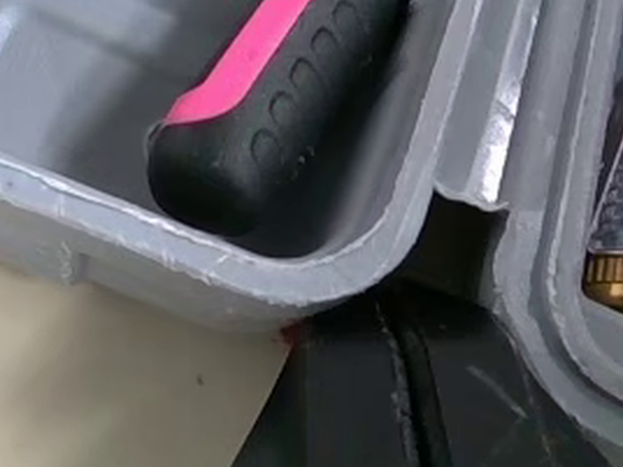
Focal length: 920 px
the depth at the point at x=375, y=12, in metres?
The camera is 0.09 metres from the point at x=375, y=12.
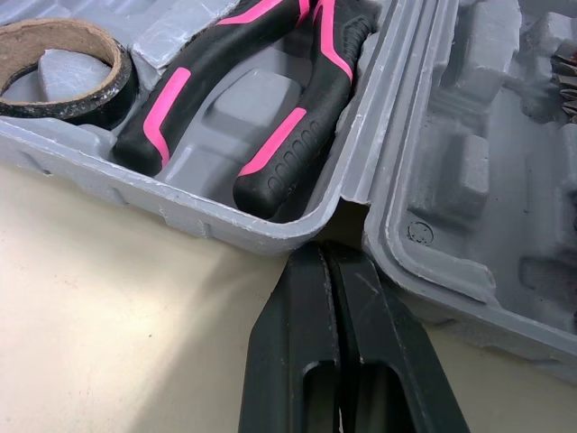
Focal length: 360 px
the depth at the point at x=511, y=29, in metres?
The camera is 0.14 metres from the point at x=511, y=29.
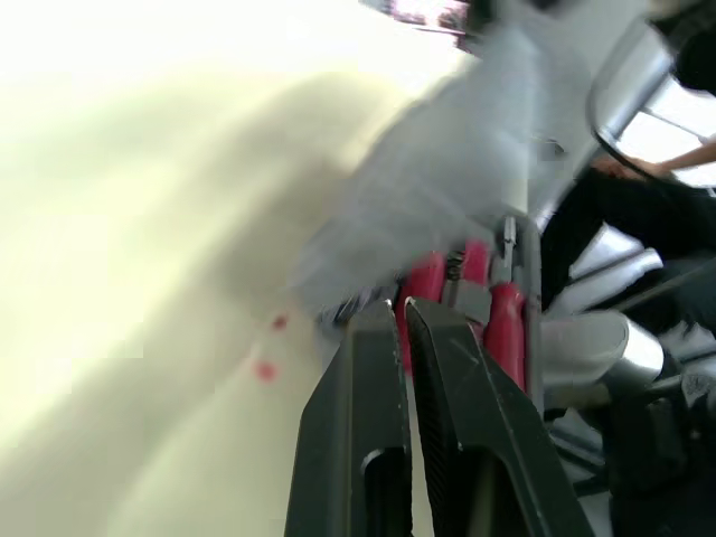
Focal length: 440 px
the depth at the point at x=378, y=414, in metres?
The camera is 0.06 metres from the point at x=378, y=414.
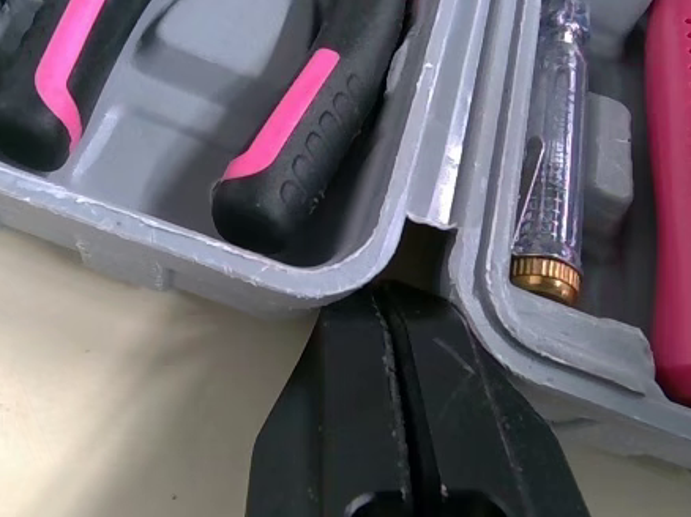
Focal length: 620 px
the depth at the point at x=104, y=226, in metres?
The camera is 0.07 metres from the point at x=104, y=226.
